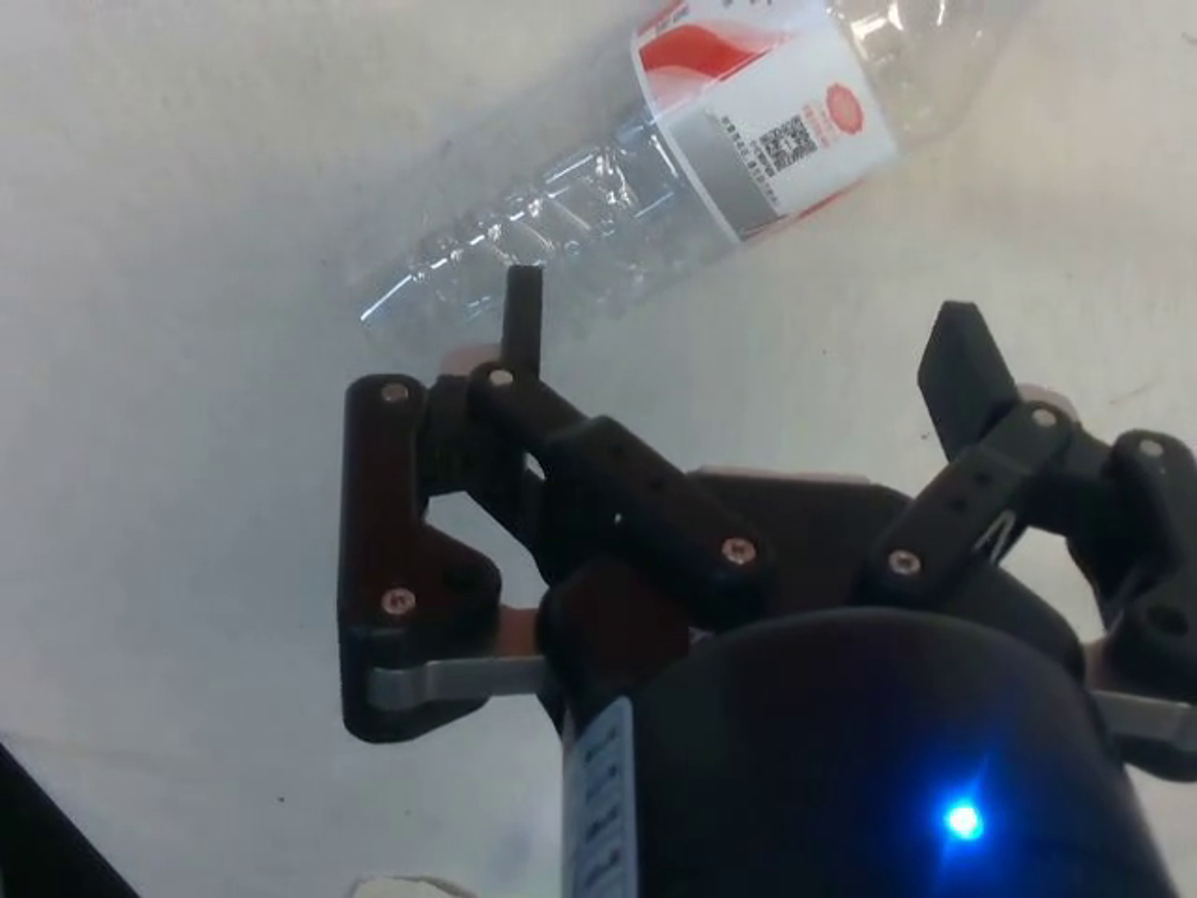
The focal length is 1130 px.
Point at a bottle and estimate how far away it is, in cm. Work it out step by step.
Position in the image: (750, 107)
Endpoints: (634, 36), (739, 243)
Size in pixels = √((739 - 634)² + (243 - 36)²) = 232 px
True size ≈ 6.1 cm
Distance = focal length · true size / size in pixels = 1130 · 6.1 / 232 = 29.7 cm
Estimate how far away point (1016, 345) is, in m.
0.41
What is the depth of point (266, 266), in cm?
38.6
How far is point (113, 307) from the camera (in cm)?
39.7
